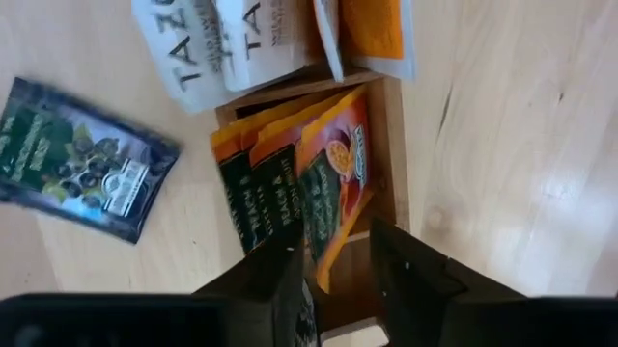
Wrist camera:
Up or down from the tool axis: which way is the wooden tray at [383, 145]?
For pointing at the wooden tray at [383, 145], the required vertical shift in gripper coordinates is up.
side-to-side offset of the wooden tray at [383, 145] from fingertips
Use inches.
The lateral shift required before the jaws line up with the wooden tray at [383, 145] is 1 inch to the right.
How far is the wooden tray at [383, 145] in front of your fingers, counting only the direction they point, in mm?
To be level with the wooden tray at [383, 145], the gripper must still advance 41 millimetres.
